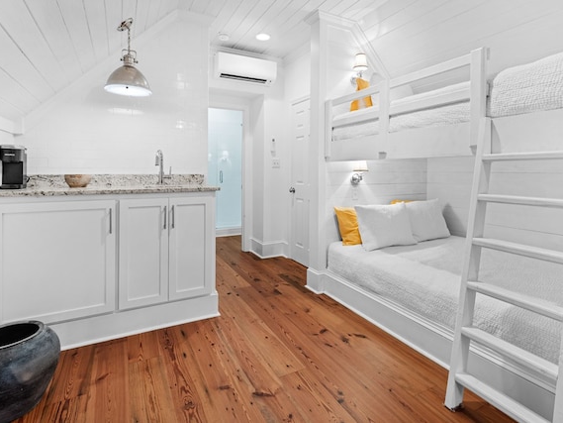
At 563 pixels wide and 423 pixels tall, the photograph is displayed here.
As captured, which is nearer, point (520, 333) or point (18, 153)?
point (520, 333)

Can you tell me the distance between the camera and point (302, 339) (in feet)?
7.61

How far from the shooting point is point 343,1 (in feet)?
9.56

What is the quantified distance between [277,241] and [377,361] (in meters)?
2.77

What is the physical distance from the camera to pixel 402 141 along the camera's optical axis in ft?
7.61

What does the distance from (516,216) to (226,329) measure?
2738 mm

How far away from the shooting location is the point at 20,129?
2557mm

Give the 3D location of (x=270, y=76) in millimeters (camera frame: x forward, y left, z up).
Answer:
(4171, 133, 1670)

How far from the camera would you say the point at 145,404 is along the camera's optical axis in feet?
5.45

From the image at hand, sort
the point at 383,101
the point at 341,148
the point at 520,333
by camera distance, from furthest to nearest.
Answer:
1. the point at 341,148
2. the point at 383,101
3. the point at 520,333

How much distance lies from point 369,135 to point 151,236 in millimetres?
1821

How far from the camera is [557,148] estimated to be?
7.52 ft

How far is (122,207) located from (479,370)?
7.74 feet

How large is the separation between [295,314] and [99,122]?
229 centimetres

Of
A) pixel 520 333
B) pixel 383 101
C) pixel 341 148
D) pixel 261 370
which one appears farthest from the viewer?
pixel 341 148

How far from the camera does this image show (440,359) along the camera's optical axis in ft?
6.57

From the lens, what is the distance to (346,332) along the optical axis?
2.41 metres

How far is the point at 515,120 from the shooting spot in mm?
1720

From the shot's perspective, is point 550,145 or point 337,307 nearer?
point 550,145

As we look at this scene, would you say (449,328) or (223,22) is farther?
(223,22)

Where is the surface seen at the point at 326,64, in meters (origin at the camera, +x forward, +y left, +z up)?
(3.13, -0.42, 1.37)

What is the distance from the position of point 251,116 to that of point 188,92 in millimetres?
1665

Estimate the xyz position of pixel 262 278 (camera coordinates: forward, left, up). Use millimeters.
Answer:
(3672, 203, -736)
